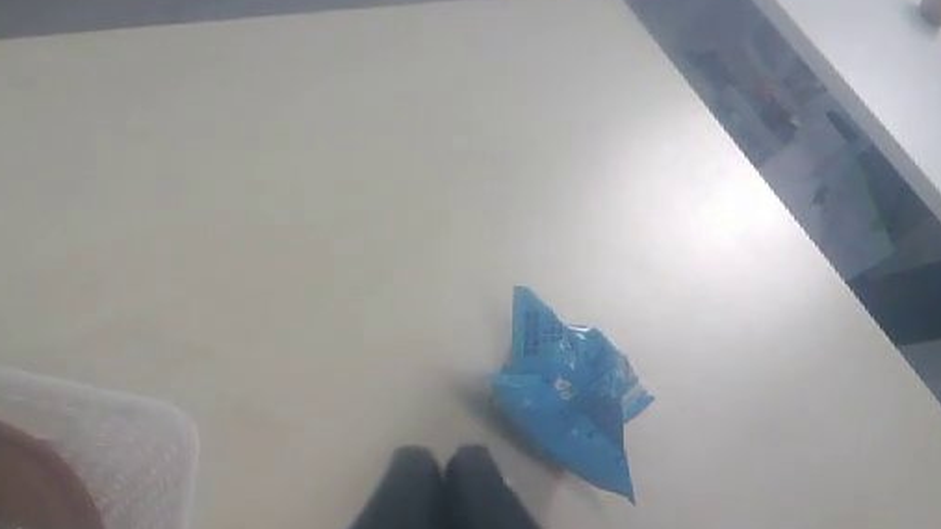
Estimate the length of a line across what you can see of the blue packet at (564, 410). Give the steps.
Real size ≈ 8.3 cm
Edge pixels: (540, 451), (606, 341)
Size in pixels = √((606 − 540)² + (451 − 341)²) = 128 px
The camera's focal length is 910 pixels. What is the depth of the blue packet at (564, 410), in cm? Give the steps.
Depth = focal length × real size ÷ size in pixels = 910 × 8.3 ÷ 128 = 59.0 cm
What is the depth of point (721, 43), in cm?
154.5
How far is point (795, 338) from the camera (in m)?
0.83
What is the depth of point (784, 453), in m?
0.73
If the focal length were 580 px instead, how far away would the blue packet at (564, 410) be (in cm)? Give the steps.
Depth = focal length × real size ÷ size in pixels = 580 × 8.3 ÷ 128 = 37.6 cm
